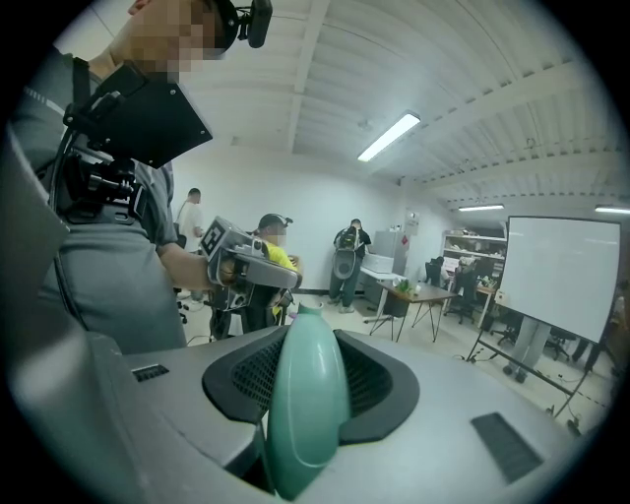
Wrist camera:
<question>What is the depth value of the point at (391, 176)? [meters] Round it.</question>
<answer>4.26 meters</answer>
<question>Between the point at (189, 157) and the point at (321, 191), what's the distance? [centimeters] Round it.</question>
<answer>377 centimeters</answer>
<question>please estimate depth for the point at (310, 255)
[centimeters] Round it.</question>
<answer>392 centimeters</answer>
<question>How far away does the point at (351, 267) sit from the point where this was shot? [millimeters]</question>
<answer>3158 millimeters</answer>
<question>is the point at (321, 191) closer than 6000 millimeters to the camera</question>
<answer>yep</answer>
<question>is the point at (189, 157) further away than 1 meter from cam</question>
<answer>yep</answer>
